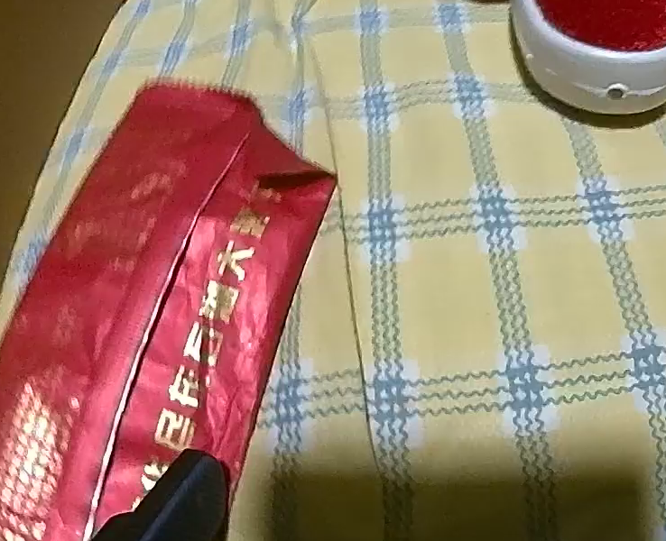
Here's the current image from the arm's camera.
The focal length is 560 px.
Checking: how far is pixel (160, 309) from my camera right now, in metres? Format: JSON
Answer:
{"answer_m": 0.128}
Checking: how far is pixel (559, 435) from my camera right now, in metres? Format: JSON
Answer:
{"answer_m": 0.105}
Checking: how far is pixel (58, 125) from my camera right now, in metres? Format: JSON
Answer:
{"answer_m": 0.199}
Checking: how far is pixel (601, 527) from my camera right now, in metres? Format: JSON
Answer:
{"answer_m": 0.093}
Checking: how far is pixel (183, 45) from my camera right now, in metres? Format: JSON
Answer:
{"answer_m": 0.207}
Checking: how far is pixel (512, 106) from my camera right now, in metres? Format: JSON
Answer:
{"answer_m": 0.157}
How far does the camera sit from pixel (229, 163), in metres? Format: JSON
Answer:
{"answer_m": 0.145}
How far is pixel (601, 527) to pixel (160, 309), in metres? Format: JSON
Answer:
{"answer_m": 0.108}
